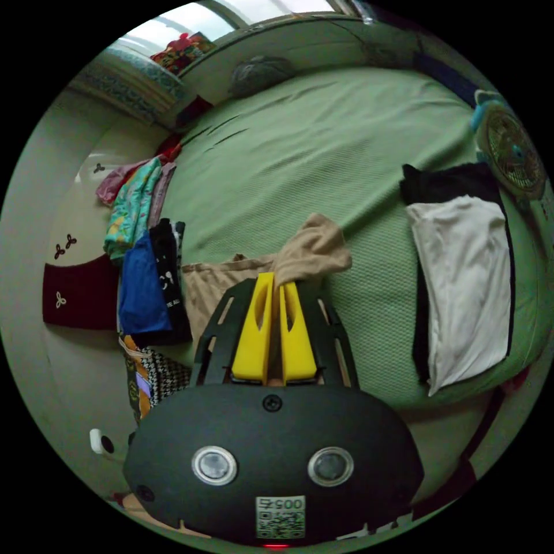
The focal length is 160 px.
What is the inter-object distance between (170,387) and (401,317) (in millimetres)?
1142

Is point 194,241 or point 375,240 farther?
point 194,241

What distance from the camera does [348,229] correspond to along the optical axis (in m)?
0.303

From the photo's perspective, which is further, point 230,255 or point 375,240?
point 230,255

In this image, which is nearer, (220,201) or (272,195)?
(272,195)

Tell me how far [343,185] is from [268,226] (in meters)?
0.217

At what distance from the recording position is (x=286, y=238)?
37.6cm

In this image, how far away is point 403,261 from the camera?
26.0cm

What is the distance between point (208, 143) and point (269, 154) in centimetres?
56.1

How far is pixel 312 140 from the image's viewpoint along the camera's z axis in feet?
1.262

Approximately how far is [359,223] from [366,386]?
0.332 metres

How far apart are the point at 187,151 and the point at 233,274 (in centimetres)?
104.0

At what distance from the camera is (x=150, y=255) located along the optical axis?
0.438 metres

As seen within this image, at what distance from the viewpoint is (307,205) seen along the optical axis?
0.371 metres

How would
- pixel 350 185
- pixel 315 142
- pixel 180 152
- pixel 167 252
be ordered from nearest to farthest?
1. pixel 350 185
2. pixel 315 142
3. pixel 167 252
4. pixel 180 152

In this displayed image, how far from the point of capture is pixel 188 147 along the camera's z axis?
78.4 cm

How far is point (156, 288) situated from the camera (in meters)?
0.447

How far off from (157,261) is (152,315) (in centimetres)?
19.2

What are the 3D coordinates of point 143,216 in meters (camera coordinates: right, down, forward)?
(-0.724, -0.351, 0.646)

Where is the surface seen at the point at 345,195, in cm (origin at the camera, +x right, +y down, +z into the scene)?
(15.7, -20.3, 33.1)

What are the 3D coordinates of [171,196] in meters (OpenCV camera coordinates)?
(-0.605, -0.478, 0.717)

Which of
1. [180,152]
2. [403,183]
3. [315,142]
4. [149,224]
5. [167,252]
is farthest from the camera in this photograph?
[180,152]

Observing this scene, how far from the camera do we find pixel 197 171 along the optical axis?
63.1 cm
